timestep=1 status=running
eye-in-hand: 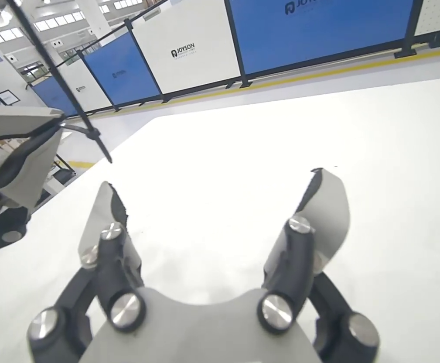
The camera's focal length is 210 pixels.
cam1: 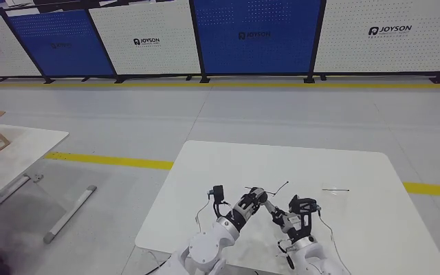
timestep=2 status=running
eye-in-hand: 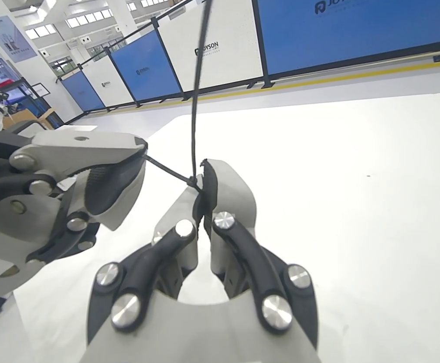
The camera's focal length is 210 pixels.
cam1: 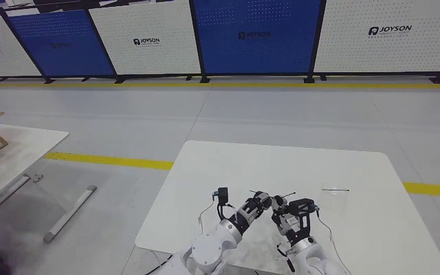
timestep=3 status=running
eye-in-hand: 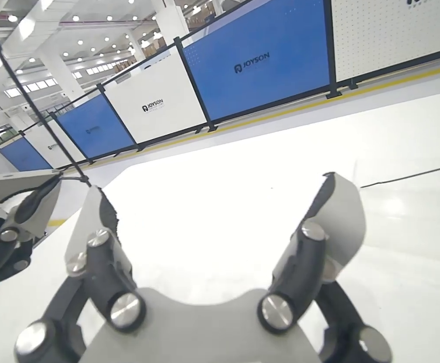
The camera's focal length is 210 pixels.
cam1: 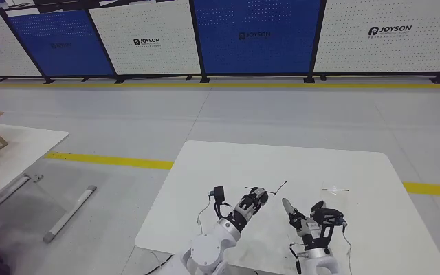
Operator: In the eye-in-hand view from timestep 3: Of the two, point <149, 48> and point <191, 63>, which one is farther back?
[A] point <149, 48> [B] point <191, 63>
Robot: A
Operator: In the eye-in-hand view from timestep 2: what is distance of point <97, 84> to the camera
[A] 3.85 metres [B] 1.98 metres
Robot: A
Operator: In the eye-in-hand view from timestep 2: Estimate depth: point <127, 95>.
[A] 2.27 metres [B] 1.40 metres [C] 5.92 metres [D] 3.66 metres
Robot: D
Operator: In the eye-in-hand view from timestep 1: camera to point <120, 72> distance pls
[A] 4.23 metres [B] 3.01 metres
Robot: B
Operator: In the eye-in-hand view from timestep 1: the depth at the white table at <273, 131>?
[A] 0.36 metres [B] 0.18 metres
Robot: A
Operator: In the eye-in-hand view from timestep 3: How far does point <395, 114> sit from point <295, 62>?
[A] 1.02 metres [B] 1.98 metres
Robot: B
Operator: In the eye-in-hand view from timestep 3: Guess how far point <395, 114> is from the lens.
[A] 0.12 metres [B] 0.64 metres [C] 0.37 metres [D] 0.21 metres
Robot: C
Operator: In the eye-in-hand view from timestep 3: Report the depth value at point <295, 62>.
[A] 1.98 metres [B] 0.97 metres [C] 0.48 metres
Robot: A
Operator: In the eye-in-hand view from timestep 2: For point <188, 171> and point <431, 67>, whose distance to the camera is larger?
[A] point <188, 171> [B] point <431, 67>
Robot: B
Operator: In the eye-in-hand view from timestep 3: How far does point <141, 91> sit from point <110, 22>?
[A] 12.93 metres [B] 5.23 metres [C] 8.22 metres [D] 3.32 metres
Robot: B
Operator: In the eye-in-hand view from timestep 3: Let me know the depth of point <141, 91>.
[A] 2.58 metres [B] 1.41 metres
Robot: A
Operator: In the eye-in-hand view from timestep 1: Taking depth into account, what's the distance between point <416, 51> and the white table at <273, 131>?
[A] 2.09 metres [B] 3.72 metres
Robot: A
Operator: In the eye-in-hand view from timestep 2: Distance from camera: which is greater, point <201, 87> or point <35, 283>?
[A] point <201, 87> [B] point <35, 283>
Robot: A
